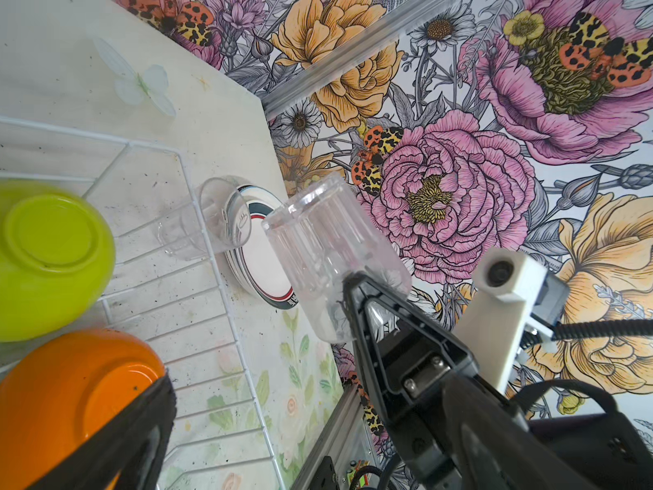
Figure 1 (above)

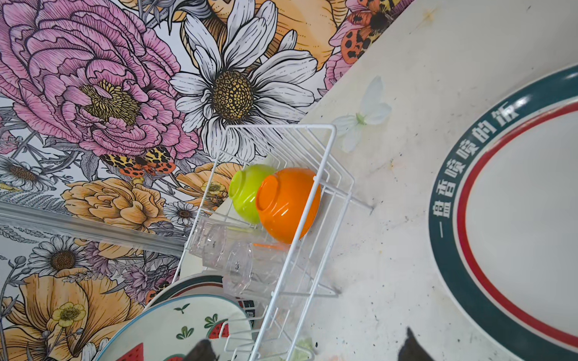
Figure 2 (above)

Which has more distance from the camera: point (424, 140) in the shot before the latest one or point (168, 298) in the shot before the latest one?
point (424, 140) in the shot before the latest one

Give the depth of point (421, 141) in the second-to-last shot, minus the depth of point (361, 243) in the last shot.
30.9 cm

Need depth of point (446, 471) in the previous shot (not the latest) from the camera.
15.1 cm

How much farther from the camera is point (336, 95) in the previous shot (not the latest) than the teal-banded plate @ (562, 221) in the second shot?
51.8 cm

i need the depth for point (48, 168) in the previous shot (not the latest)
24.6 cm

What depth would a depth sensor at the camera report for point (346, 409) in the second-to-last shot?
63.4 cm

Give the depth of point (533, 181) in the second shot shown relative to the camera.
18.4 cm

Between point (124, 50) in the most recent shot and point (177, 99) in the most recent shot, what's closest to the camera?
point (124, 50) in the most recent shot

